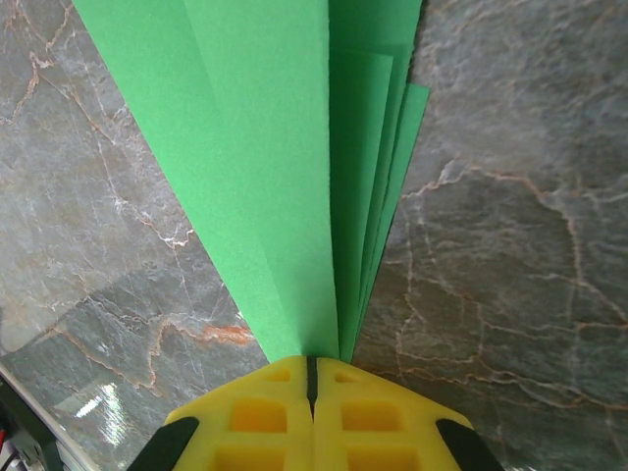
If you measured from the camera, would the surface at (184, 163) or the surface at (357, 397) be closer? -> the surface at (357, 397)
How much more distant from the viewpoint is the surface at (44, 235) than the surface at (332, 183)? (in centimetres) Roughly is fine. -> about 10 centimeters
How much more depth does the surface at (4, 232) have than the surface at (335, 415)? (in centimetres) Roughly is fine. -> about 13 centimeters
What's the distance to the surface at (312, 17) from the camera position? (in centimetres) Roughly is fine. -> about 6 centimeters
